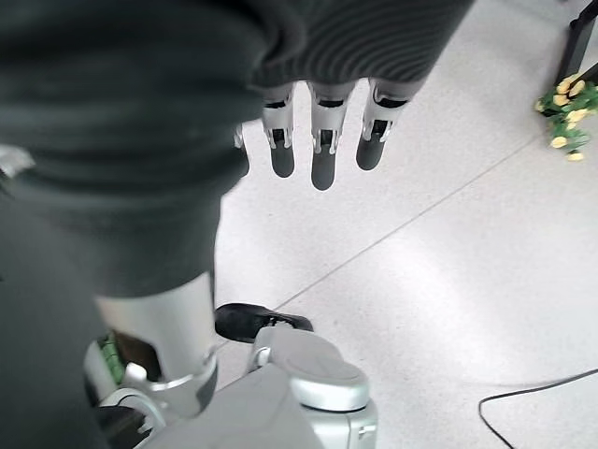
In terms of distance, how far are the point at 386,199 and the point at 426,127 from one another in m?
0.201

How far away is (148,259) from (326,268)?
22.44 inches

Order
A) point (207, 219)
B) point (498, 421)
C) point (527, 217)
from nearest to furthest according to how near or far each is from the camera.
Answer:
point (207, 219) → point (498, 421) → point (527, 217)

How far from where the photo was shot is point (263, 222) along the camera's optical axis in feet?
2.095

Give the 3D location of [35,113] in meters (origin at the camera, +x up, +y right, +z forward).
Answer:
(0.019, -0.039, 0.046)

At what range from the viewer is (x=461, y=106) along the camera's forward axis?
0.692m

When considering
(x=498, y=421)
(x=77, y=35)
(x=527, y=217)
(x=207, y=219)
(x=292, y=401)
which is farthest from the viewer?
(x=527, y=217)

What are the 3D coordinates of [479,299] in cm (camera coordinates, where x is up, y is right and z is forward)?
(-12.5, 39.9, 60.8)

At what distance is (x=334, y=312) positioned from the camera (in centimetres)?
60.2

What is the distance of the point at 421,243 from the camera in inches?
24.83

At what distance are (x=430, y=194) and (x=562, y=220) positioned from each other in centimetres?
28.7

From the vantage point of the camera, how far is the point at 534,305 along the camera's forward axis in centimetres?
60.6

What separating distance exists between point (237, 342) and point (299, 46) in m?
0.583

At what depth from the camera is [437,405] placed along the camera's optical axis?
570 millimetres

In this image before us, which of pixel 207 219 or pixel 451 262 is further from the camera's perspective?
pixel 451 262

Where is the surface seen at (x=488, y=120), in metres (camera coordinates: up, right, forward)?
(0.274, 0.470, 0.686)

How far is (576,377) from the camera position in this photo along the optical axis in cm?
57.8

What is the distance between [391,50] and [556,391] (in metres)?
0.792

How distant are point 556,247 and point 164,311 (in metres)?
0.822

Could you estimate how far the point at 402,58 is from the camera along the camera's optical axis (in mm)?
73

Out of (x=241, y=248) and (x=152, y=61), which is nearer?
(x=152, y=61)

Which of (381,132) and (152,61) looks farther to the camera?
(381,132)

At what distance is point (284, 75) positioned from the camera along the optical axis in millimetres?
74
